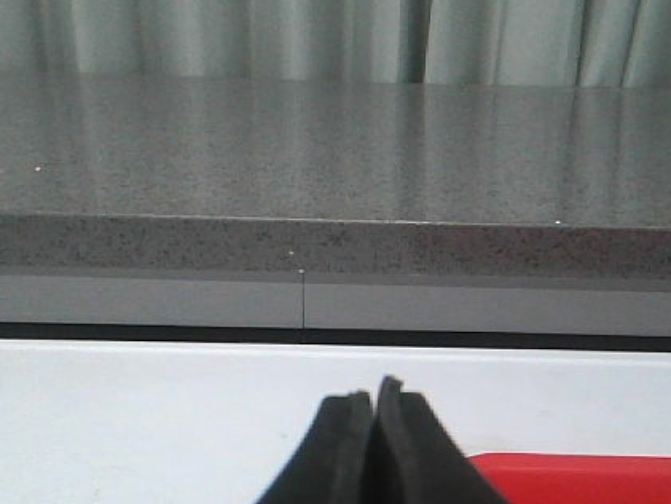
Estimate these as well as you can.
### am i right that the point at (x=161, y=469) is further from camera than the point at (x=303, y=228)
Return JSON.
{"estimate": false}

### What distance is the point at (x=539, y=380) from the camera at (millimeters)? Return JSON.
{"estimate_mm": 526}

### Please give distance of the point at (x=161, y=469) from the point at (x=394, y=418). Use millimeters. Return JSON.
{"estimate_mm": 357}

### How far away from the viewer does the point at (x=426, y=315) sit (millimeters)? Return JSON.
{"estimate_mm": 570}

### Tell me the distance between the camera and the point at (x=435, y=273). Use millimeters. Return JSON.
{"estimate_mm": 547}

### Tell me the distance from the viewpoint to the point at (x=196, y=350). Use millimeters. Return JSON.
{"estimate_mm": 565}

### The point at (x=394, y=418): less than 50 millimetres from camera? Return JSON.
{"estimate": false}

